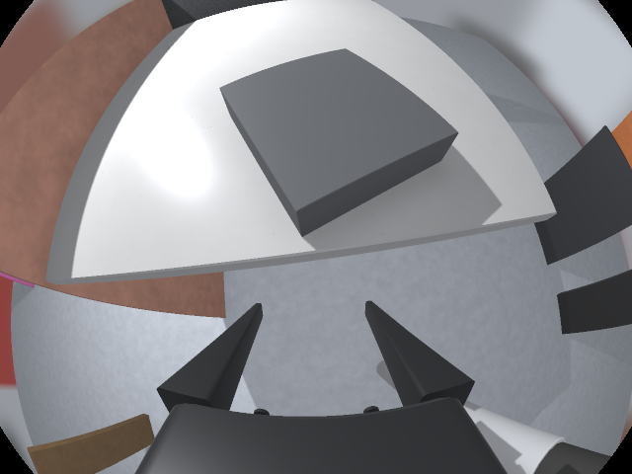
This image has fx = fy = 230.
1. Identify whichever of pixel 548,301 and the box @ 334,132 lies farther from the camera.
Pixel 548,301.
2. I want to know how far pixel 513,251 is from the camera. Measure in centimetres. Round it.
115 cm.
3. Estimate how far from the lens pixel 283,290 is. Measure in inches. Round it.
44 in.
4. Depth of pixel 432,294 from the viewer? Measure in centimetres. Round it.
109 cm.
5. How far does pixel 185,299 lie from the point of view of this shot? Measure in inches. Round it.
29 in.
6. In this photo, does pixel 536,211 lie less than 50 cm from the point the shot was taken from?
Yes.
